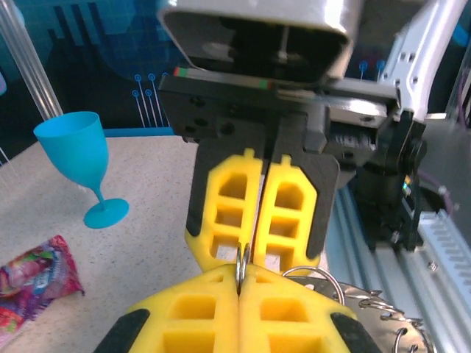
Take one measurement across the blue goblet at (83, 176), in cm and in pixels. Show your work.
Physical span ≈ 18.2 cm
Endpoints: (63, 114), (101, 227)
Span in pixels = √((101 − 63)² + (227 − 114)²) = 119 px
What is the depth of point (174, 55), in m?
0.676
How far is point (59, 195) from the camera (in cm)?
54.0
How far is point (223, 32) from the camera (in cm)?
7.5
